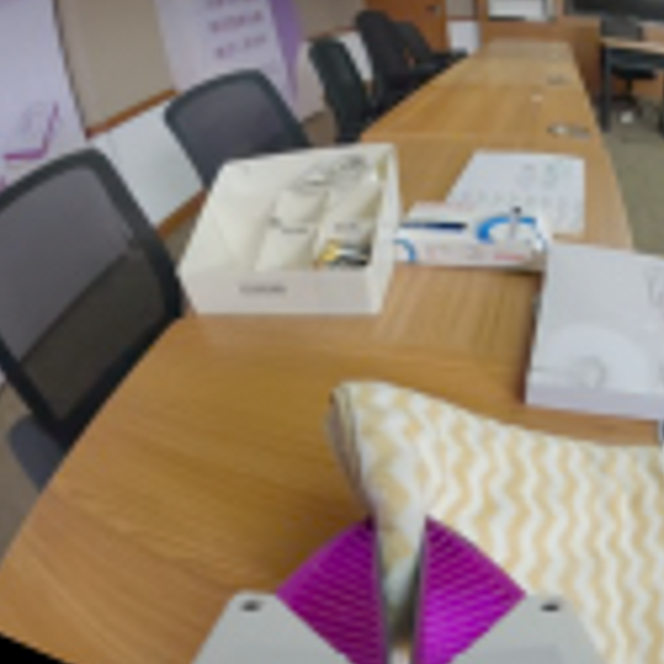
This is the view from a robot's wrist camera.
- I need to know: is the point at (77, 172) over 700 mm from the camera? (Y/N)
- Y
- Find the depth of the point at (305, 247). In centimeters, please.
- Maybe 45.9 cm.
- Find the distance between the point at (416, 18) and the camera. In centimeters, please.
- It's roughly 445.9 cm from the lens.
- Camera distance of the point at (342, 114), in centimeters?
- That's 163.7 cm.
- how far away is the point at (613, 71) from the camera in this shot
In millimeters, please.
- 2962 mm.
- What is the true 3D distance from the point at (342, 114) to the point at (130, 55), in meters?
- Best guess: 1.694 m.
